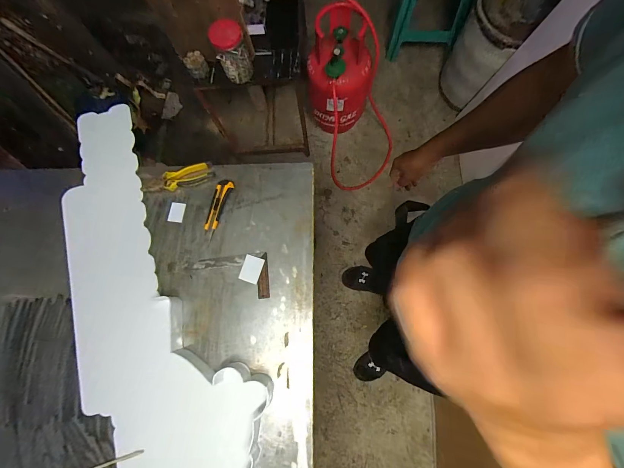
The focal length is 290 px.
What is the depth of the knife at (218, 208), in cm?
74.9
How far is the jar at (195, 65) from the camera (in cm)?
104.6
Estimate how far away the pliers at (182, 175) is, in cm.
77.2
